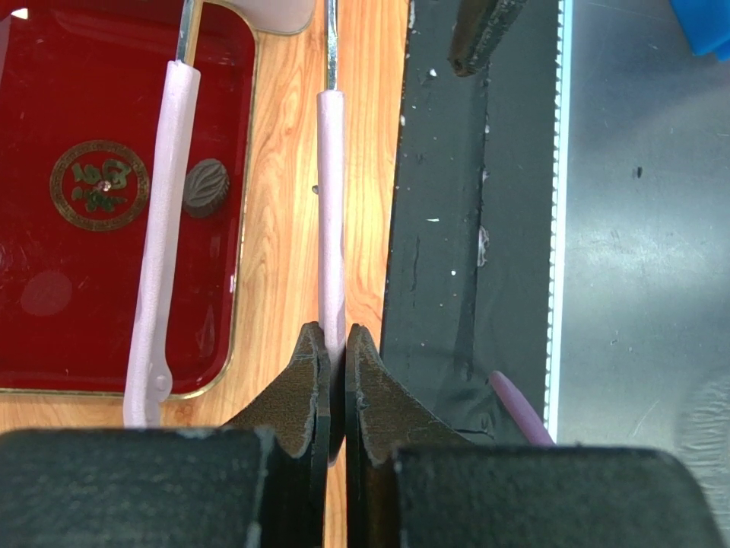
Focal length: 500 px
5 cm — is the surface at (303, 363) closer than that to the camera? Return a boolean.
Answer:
False
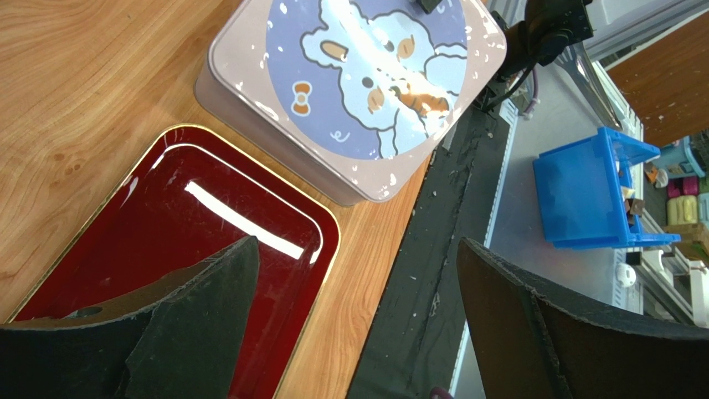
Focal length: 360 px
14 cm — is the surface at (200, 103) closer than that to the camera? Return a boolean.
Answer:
False
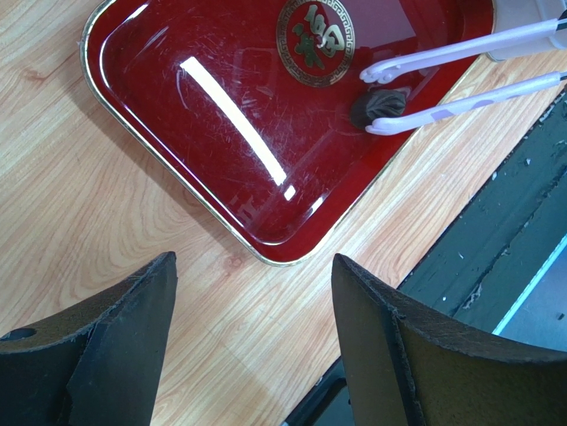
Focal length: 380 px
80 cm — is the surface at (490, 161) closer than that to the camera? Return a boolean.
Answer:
True
